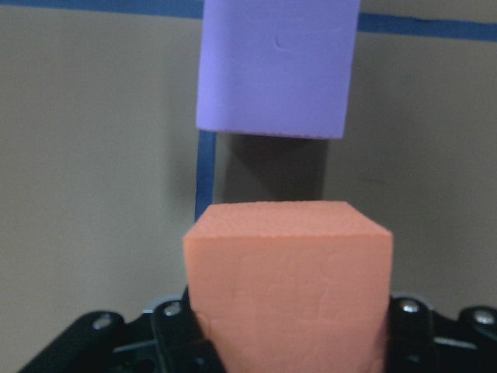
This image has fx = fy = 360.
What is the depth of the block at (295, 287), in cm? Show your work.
Actual span ≈ 5.7 cm
Endpoints: (189, 287), (388, 287)
Apparent span = 388 − 189 = 199 px
Distance from the camera = focal length × actual span / apparent span = 360 × 5.7 / 199 = 10.3 cm
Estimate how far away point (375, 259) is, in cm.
10.2
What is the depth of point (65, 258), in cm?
21.9
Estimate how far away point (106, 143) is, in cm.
21.0
